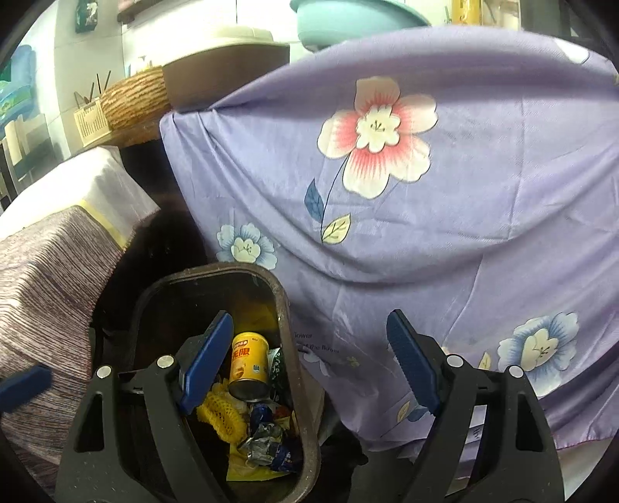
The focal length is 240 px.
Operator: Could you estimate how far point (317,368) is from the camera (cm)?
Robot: 53.1
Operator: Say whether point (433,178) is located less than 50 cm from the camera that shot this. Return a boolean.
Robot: True
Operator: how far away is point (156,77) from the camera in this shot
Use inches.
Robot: 14.4
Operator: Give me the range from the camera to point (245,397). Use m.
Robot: 0.307
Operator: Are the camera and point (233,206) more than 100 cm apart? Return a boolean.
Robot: False
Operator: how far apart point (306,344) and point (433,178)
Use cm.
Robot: 48.8
